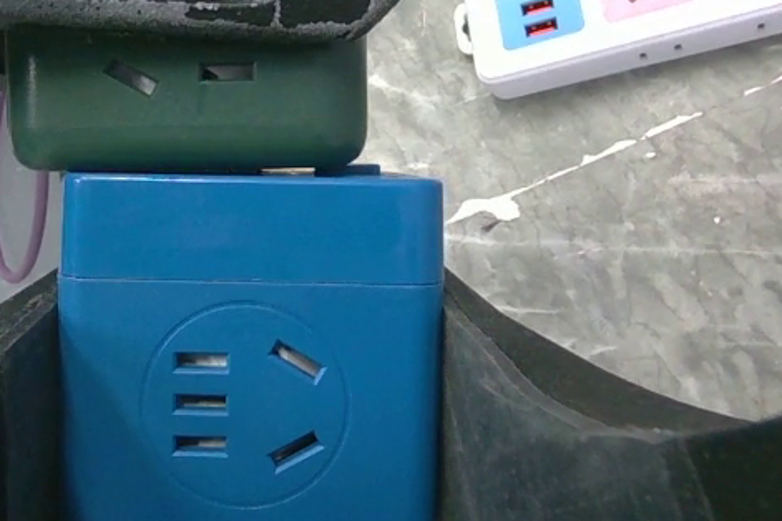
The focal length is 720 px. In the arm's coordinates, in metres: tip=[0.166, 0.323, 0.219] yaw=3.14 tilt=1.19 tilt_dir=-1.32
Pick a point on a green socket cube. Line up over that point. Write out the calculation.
Green socket cube: pixel (151, 105)
Where the gripper would land: (257, 267)
Gap right in the picture: about 0.013 m (measured parallel to the ground, though from here the point appears left of the landing spot)
Gap up in the picture: about 0.018 m
Picture right, in the arm's axes = (cos(yaw), sin(yaw)) = (cos(3.14), sin(3.14)) = (-1.000, 0.002)
Picture up, in the arm's axes = (-sin(yaw), cos(yaw)) = (-0.002, -1.000)
Move = gap right * picture right + gap up * picture up = 0.013 * (-1.000, 0.002) + 0.018 * (-0.002, -1.000) = (-0.013, -0.018) m
Goal = tip + move = (0.166, 0.323) + (-0.013, -0.018) = (0.153, 0.305) m
Distance to move = sqrt((-0.013)^2 + (-0.018)^2) = 0.022 m
Lined up already (within 0.02 m)? 0.022 >= 0.02, so no
